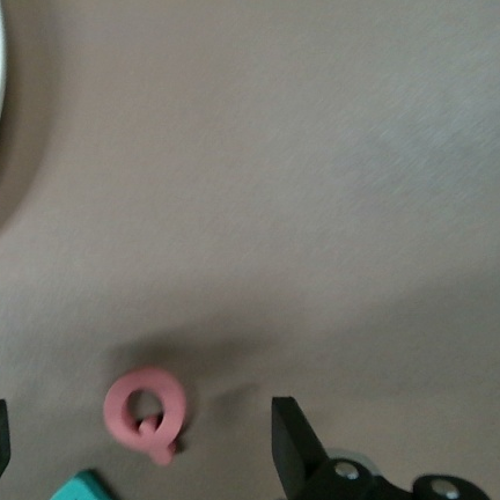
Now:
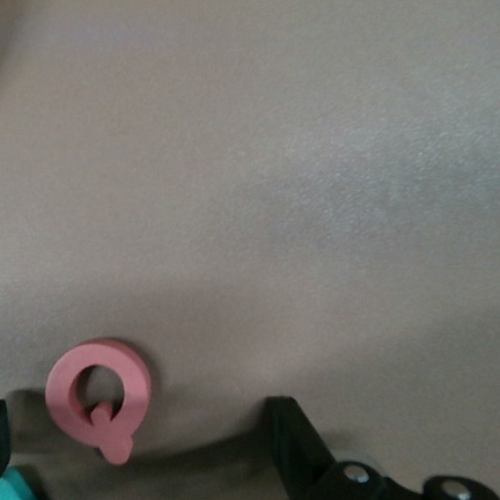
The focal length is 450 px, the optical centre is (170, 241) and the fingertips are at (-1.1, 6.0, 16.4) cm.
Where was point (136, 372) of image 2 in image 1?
[174, 390]
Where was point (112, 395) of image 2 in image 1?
[156, 411]
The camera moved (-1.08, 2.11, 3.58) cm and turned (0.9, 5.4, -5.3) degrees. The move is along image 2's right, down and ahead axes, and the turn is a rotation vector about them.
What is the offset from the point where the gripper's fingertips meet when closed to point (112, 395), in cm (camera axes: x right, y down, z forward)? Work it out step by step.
In image 1: (156, 411)
Lens distortion: small
Corrected for the turn = (156, 411) rotated by (-0.9, -5.4, 5.3) degrees = (97, 417)
Shift in y = 417 − 395 = 22 px
Pixels from centre = 417 − 241 = 176 px
Depth = (focal length × move down − pixels from centre × move ahead) / shift = (450 × 2.11 − 176 × 3.58) / 22 = (949.5 − 630.08) / 22 = 319.42 / 22 = 14.5 cm
Right of the camera = (x − centre x) × depth / focal length = (112 − 170) × 14.5 / 450 = -1.9 cm
Down from the camera = (y − centre y) × depth / focal length = (395 − 241) × 14.5 / 450 = 5.0 cm
Offset = (right, down, depth) − fingertips = (-1.9, 5.0, 14.5) − (-1.1, 6.0, 16.4) = (-0.8, -1.0, -1.9) cm
Between the fingers? maybe
